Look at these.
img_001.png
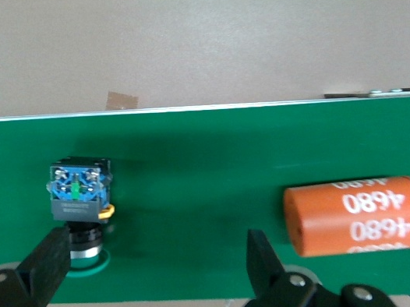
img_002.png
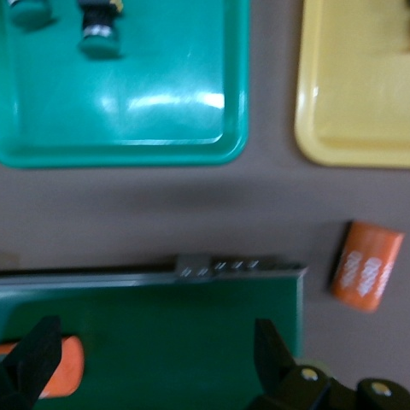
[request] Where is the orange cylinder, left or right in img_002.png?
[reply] Right.
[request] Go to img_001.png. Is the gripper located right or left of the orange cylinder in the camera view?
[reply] Left.
